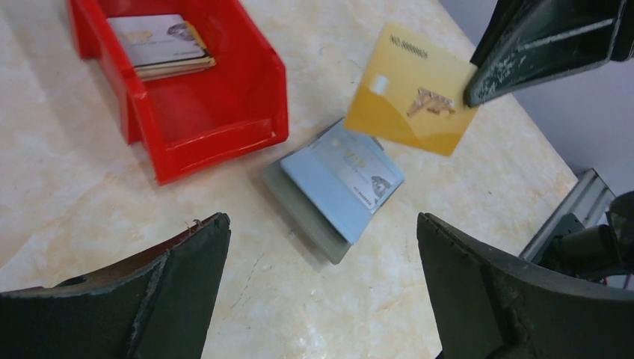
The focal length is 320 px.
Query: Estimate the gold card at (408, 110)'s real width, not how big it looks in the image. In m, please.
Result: 0.051
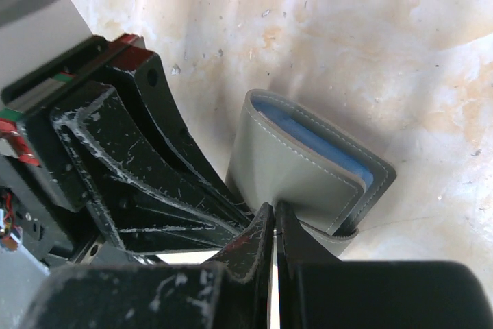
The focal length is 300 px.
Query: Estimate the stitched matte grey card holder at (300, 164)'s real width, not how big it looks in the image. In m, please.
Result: 0.043
